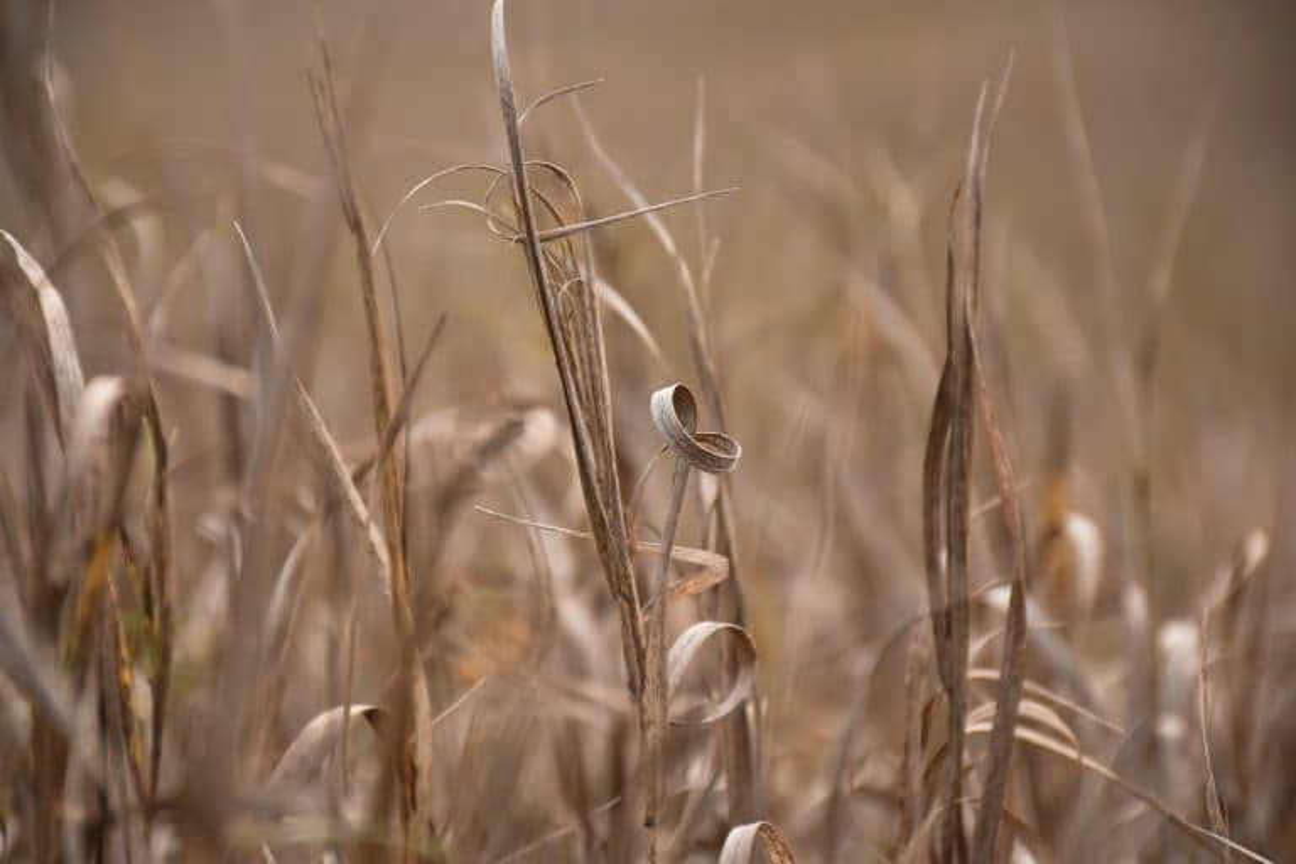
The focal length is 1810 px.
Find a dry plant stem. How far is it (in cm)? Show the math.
Position in the image: (392, 493)
Edges: (324, 48), (426, 837)
Size in the image = √((426 − 324)² + (837 − 48)²) = 796 px
Physical size ≈ 29.1 cm
Depth = focal length × physical size ÷ size in the image = 1810 × 29.1 ÷ 796 = 66.2 cm
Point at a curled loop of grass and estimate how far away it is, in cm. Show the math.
Position in the image: (687, 436)
Edges: (653, 394), (728, 471)
Size in the image = √((728 − 653)² + (471 − 394)²) = 107 px
Physical size ≈ 3.8 cm
Depth = focal length × physical size ÷ size in the image = 1810 × 3.8 ÷ 107 = 64.3 cm
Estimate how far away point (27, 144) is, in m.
0.760
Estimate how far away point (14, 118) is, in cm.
74.4
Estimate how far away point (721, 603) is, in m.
0.764
